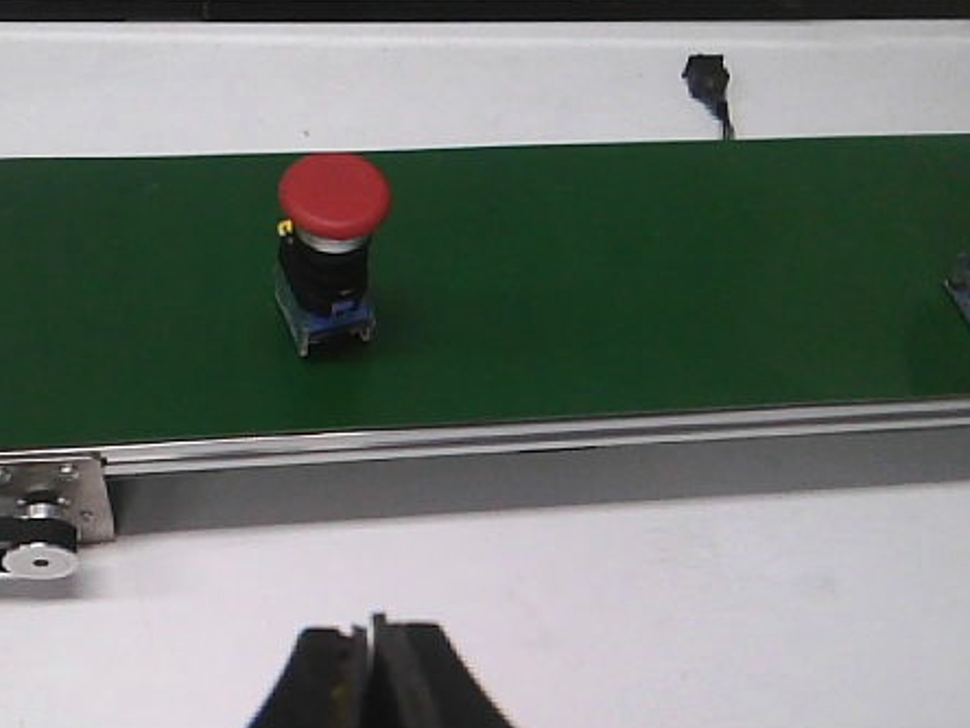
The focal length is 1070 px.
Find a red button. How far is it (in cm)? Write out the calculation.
Position in the image: (335, 193)
Edges: (280, 196), (389, 196)
Apparent size = 389 - 280 = 109 px
Real size ≈ 3.7 cm
Distance = focal length * real size / apparent size = 1070 * 3.7 / 109 = 36.3 cm
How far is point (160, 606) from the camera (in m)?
0.432
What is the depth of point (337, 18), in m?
0.635
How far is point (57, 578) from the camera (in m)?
0.435
